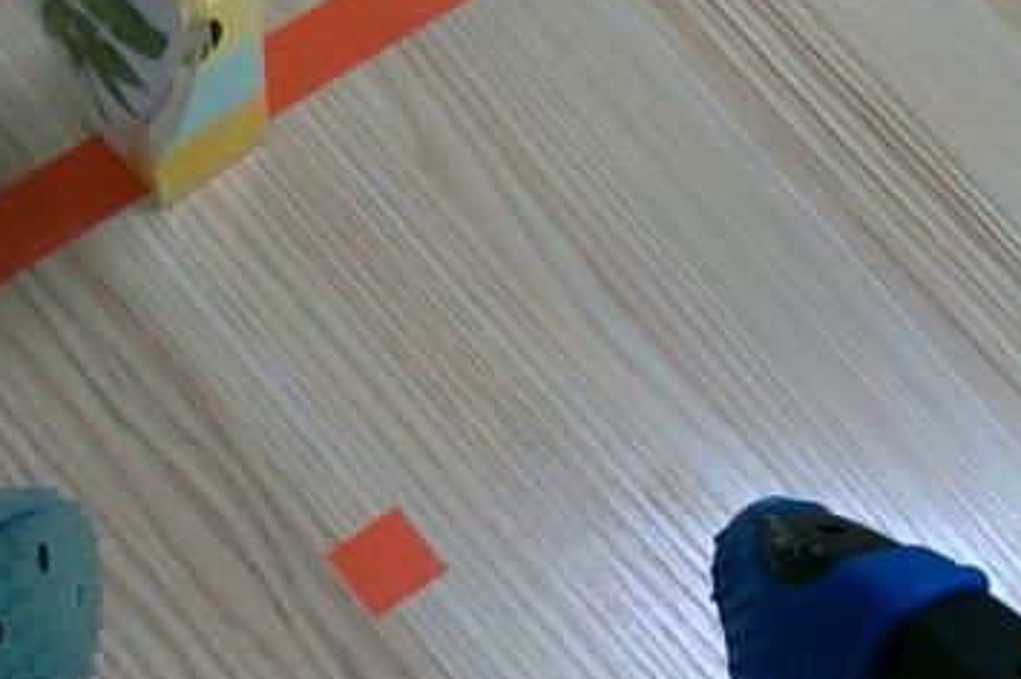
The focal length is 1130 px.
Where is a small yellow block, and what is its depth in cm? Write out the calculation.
Location: (237, 133)
Opposite edges: (154, 186), (266, 116)
Apparent size = sqrt((266 - 154)**2 + (186 - 116)**2) = 132 px
Actual size ~ 3.2 cm
Distance from the camera = focal length * actual size / apparent size = 1130 * 3.2 / 132 = 27.4 cm
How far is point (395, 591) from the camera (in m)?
0.26
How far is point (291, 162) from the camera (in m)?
0.28
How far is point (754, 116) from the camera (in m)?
0.31
